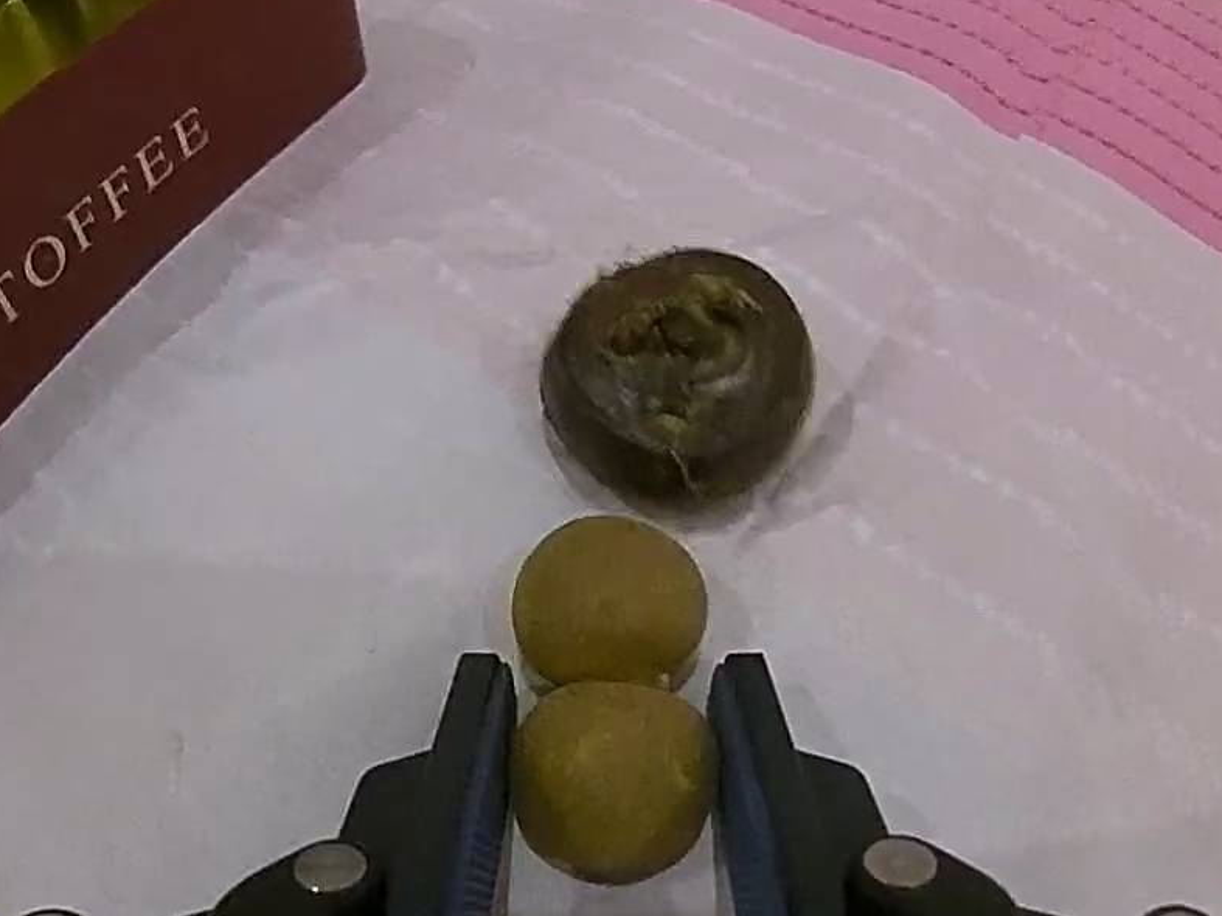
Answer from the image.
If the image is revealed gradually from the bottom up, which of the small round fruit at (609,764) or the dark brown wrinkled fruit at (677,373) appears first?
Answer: the small round fruit
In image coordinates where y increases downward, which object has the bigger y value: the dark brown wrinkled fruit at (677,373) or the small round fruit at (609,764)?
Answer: the small round fruit
